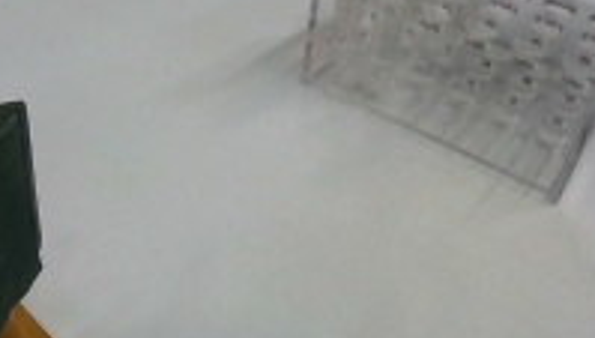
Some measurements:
Q1. How far off is the spot at [216, 240] from whoever took this picture?
A1. 29.1 cm

Q2. Who's closer to the camera, the spot at [408, 255] or the spot at [461, 148]?
A2. the spot at [408, 255]

Q3. How far is the spot at [237, 13] from me, looking through this camera?
A3. 43.0 cm

Q4. Camera-to-spot at [225, 106] range?
A4. 35.8 cm

Q5. how far is the spot at [408, 255] from the spot at [237, 13] in real life
A5. 21.5 cm

